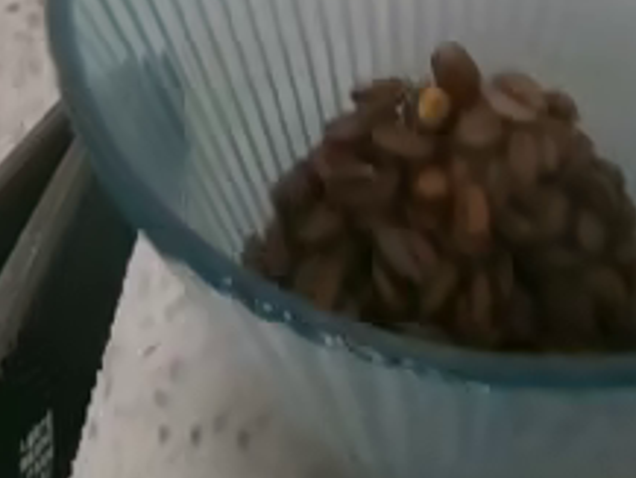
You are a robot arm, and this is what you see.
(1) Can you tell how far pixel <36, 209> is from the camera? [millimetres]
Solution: 98 mm
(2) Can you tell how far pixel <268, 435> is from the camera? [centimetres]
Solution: 17.4 cm
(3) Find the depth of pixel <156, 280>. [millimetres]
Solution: 190 mm
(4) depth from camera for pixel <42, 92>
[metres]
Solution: 0.213 m
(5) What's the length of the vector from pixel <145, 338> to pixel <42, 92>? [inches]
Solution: 2.5 in
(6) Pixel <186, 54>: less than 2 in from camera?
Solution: no
